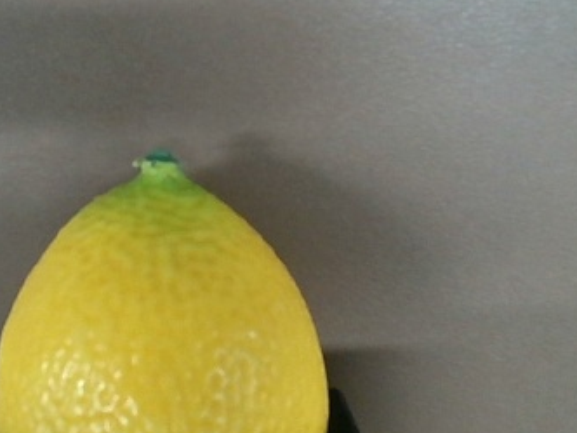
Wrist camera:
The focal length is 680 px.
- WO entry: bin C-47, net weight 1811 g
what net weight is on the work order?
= The net weight listed is 1811 g.
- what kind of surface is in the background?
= It's a plain, greyish surface with some soft shadows.
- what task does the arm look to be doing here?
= It looks like it's picking up or placing a lemon.
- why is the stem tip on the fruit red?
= It's green, not red.
- Camera distance of the spot at (91,35)? I need it in centimeters. A rough figure will do.
= 14
- How far is the spot at (310,2) from where the picture was taken? I need it in centimeters. A rough figure will do.
= 14
